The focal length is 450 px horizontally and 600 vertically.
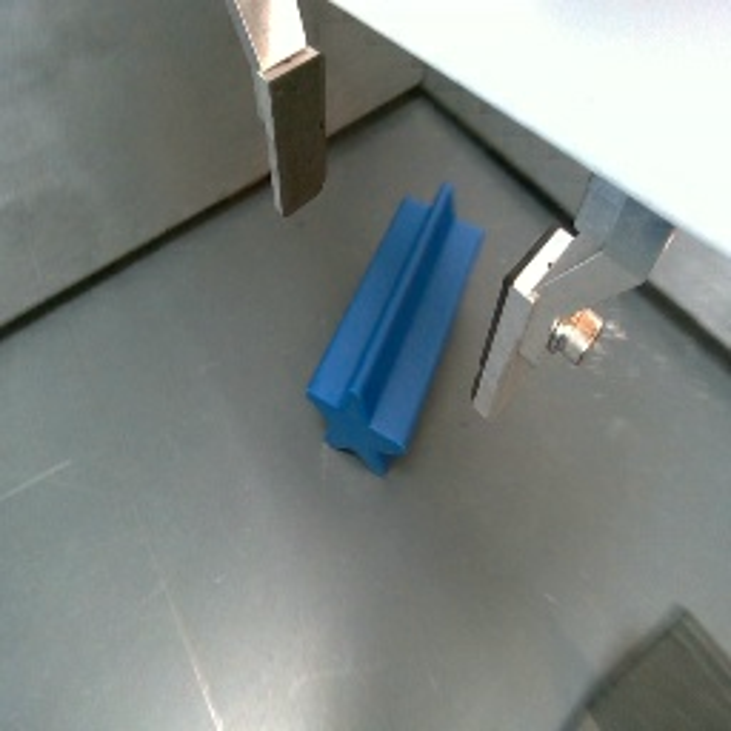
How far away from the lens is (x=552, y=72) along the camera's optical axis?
7.0 cm

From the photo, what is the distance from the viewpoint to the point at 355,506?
0.185 metres

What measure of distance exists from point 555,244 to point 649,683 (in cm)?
10.9

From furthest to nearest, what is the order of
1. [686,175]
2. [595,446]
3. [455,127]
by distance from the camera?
[455,127]
[595,446]
[686,175]

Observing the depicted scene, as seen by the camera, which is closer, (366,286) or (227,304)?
(366,286)

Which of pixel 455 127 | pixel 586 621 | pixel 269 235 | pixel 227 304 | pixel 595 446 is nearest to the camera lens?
pixel 586 621

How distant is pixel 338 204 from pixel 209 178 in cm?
7.4

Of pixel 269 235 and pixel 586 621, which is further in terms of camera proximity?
pixel 269 235

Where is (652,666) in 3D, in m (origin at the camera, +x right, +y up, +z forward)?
(0.091, -0.069, 0.136)

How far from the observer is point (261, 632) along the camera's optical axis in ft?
0.538

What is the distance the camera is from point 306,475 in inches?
7.54

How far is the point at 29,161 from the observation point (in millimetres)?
214

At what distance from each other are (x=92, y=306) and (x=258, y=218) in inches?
3.74

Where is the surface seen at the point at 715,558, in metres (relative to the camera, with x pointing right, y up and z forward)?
(0.143, -0.057, 0.177)

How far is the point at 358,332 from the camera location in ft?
0.621

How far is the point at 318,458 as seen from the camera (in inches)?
7.67

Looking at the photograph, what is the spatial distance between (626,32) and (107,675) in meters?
0.197

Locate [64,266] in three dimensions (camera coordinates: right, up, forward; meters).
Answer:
(-0.148, 0.039, 0.225)

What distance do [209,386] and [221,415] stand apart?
0.014 meters

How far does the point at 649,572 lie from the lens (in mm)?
174

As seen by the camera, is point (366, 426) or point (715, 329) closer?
point (366, 426)

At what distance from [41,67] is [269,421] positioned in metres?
0.168

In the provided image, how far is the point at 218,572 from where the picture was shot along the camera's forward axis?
0.173 metres
